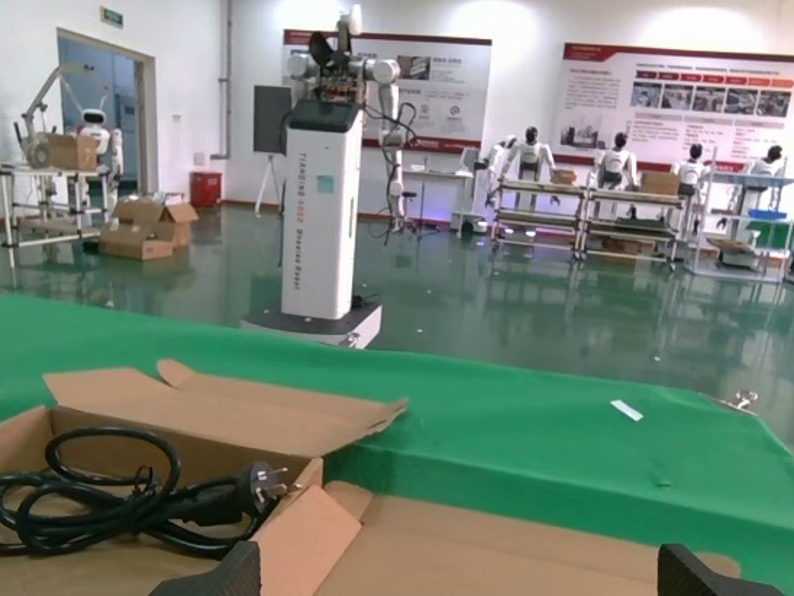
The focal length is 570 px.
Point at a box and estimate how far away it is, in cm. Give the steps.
Position in the image: (655, 183)
Endpoints: (643, 181), (679, 185)
Span in pixels = √((679 − 643)² + (185 − 181)²) = 36 px
Actual span ≈ 34.9 cm
Distance from the camera = focal length × actual span ÷ span in pixels = 570 × 34.9 ÷ 36 = 552.6 cm
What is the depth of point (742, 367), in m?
3.270
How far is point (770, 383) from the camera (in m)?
3.062
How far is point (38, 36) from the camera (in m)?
4.919
